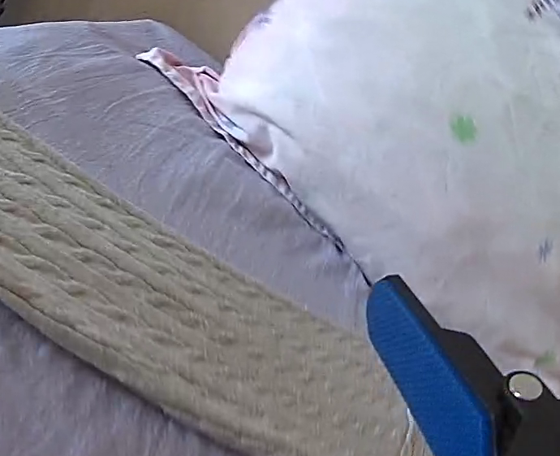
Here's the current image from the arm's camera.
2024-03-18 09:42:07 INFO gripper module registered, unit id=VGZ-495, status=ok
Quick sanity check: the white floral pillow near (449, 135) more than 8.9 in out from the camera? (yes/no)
Yes.
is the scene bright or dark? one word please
bright
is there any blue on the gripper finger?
yes, there is
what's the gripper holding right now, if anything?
doesn't look like it's holding anything
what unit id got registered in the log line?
VGZ-495
